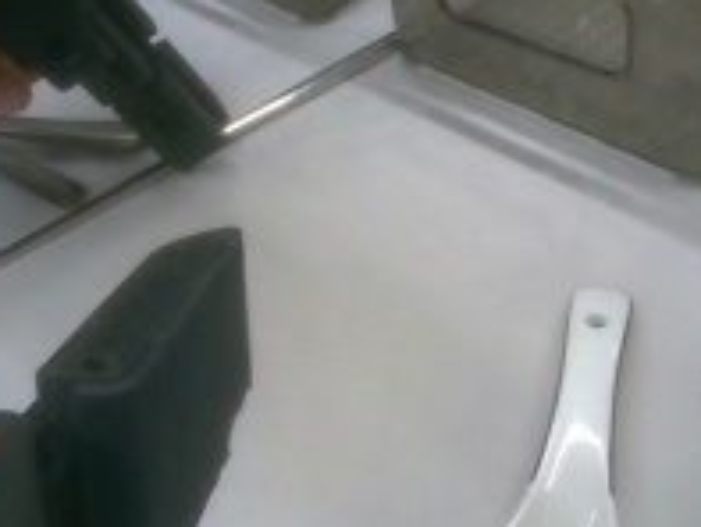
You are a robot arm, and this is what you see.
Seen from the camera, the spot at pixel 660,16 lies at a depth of 22 cm.
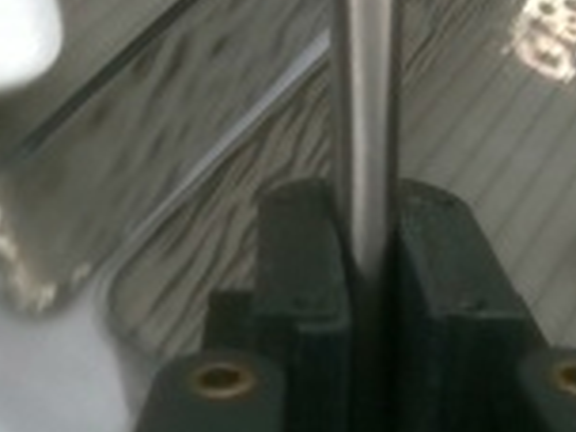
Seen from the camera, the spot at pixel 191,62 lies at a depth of 21 cm.
